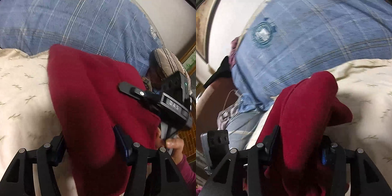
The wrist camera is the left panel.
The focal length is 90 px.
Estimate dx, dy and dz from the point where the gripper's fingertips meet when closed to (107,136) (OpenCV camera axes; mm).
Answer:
(19, 0, -34)

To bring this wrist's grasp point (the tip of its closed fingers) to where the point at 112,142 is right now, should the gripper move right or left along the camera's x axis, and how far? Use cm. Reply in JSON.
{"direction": "right", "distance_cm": 2.5}

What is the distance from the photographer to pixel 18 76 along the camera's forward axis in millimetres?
166

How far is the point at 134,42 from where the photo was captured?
1.296 ft

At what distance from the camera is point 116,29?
0.31 metres

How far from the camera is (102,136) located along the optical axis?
0.301ft

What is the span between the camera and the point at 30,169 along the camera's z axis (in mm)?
46

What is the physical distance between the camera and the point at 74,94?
11.0 cm

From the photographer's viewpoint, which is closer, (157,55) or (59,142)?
(59,142)

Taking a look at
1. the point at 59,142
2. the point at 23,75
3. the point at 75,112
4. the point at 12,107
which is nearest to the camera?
the point at 59,142

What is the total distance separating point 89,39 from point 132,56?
26.9 centimetres

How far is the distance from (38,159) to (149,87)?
0.68m

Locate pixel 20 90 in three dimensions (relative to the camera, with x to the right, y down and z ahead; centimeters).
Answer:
(-16.8, -1.9, 15.1)

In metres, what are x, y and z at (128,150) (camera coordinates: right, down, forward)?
(0.028, 0.046, 0.071)

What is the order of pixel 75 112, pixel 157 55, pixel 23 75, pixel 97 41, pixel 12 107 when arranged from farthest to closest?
pixel 157 55 > pixel 97 41 > pixel 23 75 > pixel 12 107 > pixel 75 112

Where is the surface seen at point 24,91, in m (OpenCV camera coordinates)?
(-0.156, -0.016, 0.153)

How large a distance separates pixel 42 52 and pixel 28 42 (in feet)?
0.20

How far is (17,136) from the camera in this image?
0.328 feet

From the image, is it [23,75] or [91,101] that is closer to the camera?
[91,101]

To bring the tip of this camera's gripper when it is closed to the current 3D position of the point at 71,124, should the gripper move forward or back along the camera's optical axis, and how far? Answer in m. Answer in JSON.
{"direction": "back", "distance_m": 0.032}

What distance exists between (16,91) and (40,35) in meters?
0.18

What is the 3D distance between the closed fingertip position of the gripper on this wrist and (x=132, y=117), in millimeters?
68

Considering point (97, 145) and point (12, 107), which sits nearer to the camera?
point (97, 145)

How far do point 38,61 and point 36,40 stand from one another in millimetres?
68

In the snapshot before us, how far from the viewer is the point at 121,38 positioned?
1.133 feet

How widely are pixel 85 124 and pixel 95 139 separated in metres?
0.02

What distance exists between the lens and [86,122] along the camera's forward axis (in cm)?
9.6
